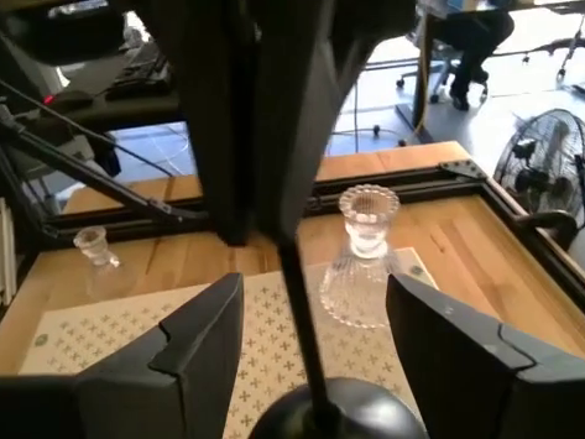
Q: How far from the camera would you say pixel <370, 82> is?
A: 359.5 centimetres, roughly.
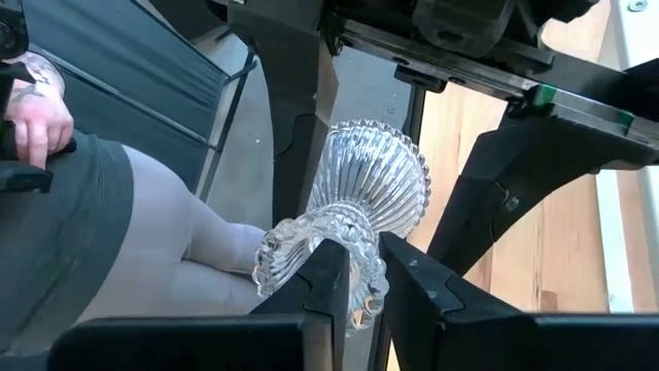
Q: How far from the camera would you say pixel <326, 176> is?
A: 13.2 centimetres, roughly.
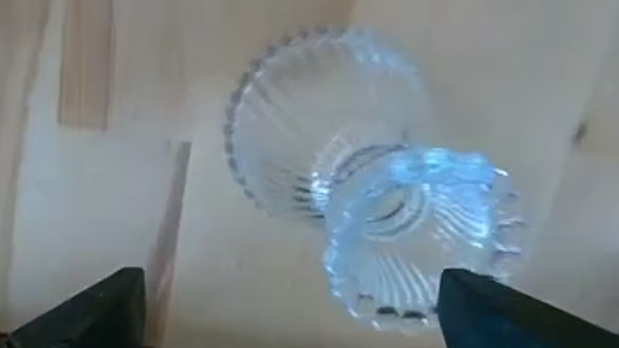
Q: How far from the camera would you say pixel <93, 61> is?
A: 17.5 centimetres, roughly.
